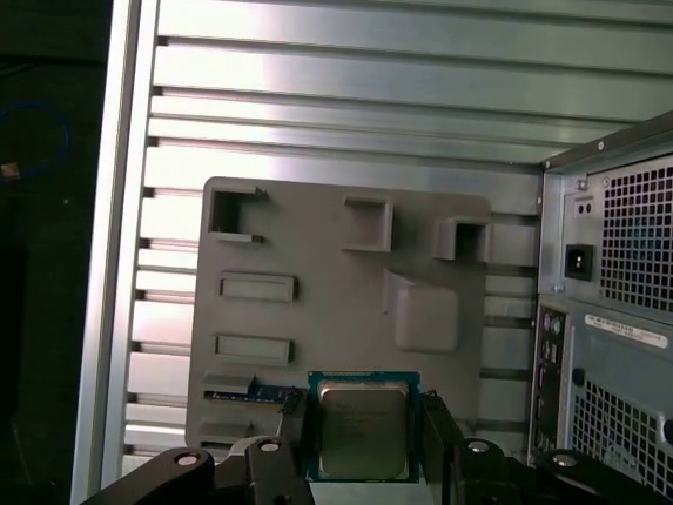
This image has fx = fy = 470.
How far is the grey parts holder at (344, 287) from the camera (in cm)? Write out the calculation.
Actual size ≈ 21.7 cm
Edge pixels: (195, 311), (481, 328)
Size in the image = √((481 - 195)² + (328 - 311)²) = 287 px
Depth = focal length · actual size / size in the image = 470 · 21.7 / 287 = 35.5 cm
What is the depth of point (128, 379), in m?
0.357
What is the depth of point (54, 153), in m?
1.224
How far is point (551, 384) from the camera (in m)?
0.316
